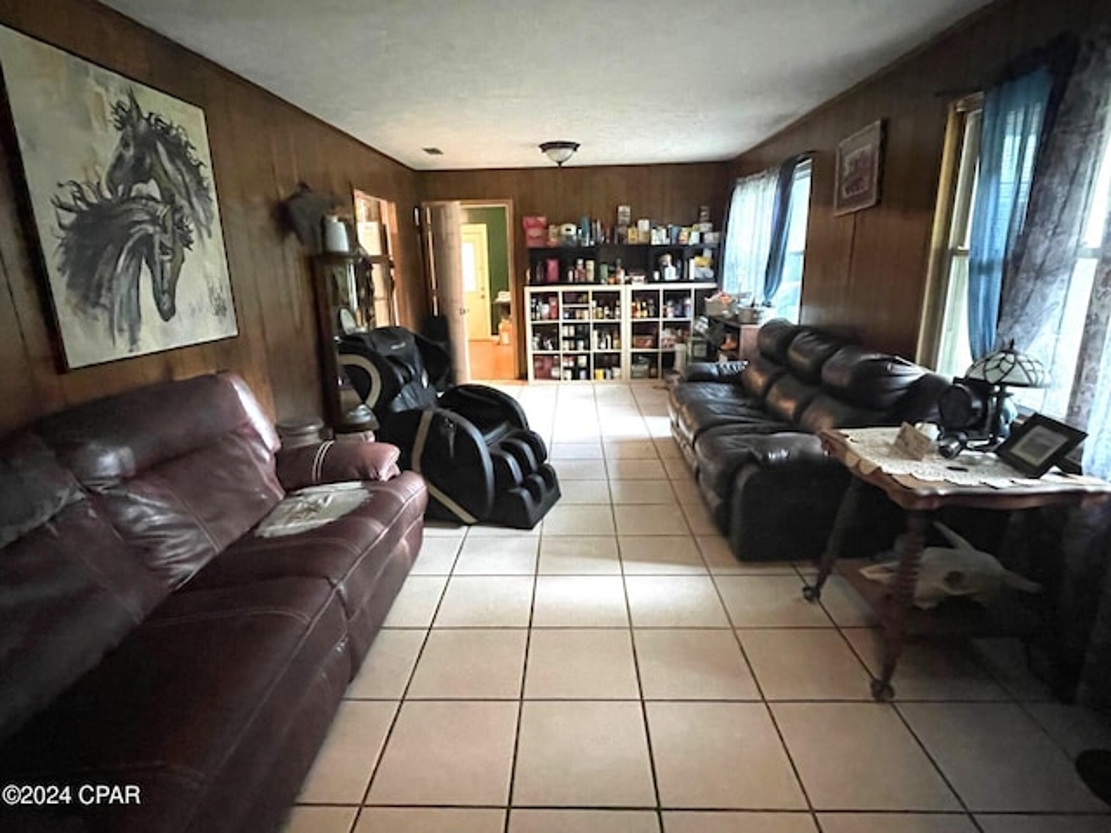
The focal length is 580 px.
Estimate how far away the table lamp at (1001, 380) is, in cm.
185.9
